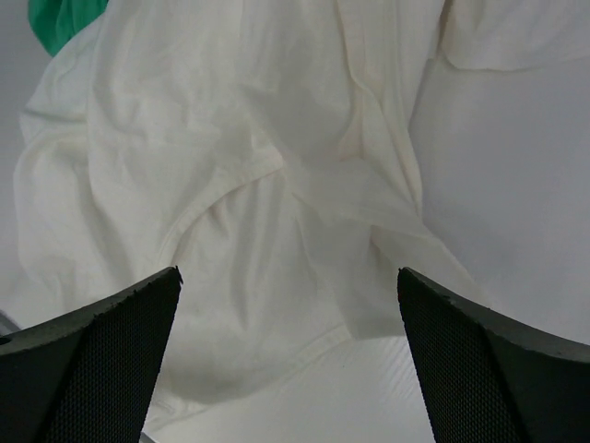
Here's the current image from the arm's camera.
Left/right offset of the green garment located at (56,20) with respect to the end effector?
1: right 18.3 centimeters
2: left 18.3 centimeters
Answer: 2
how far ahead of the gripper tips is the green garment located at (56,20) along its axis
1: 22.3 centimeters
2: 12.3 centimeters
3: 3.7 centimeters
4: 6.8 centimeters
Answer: 1
